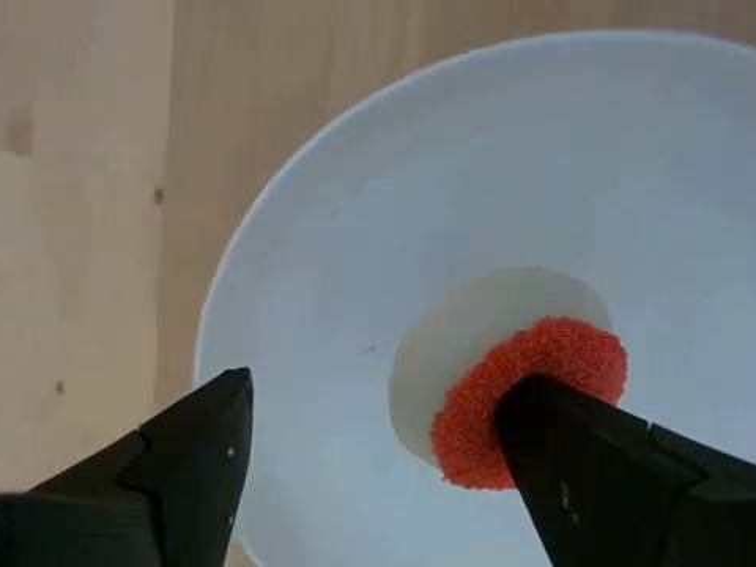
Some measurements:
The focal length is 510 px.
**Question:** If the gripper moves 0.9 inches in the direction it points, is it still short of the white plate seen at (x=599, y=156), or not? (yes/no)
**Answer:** Yes.

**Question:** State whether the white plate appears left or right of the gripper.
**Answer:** Right.

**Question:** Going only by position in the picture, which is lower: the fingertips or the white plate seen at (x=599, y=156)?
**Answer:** The fingertips.

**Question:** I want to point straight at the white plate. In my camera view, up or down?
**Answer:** Up.

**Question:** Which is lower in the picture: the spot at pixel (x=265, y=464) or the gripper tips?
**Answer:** The spot at pixel (x=265, y=464).

